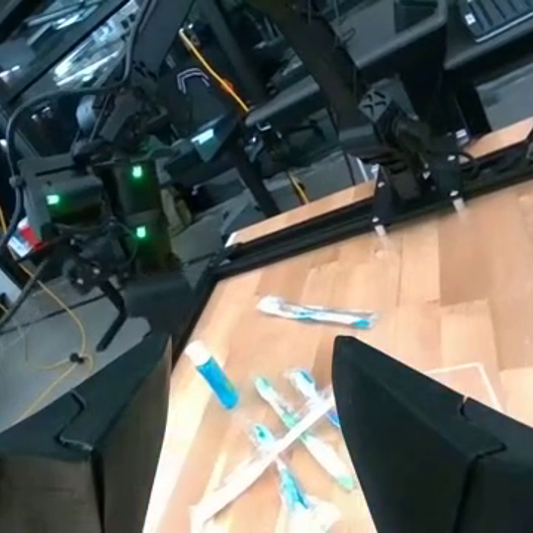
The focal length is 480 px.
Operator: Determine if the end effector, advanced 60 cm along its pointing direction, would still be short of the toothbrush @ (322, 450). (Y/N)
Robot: N
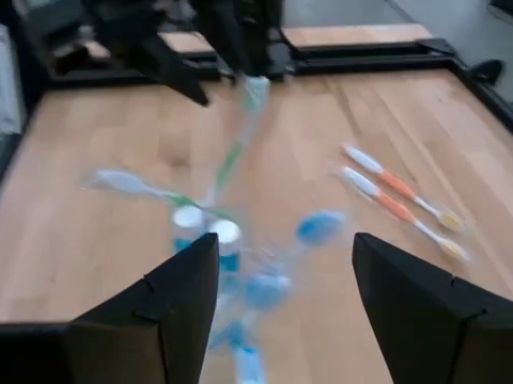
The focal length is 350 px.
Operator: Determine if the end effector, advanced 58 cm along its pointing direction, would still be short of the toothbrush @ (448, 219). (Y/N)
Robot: N
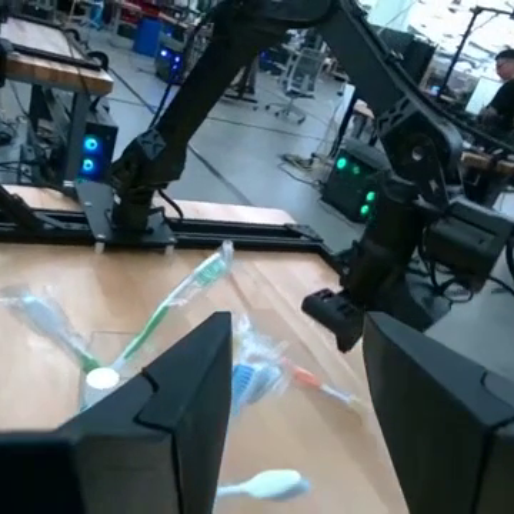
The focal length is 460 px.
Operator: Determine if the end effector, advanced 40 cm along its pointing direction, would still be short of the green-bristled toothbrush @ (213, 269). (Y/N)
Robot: N
